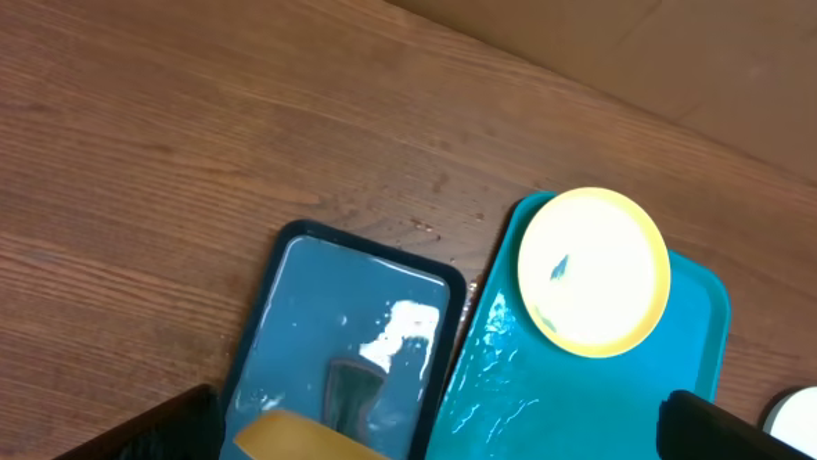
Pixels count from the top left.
Query: Could you tell me the side and height adjustment to line the gripper up with the turquoise tray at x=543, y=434?
Result: right 10.7 cm, down 31.1 cm
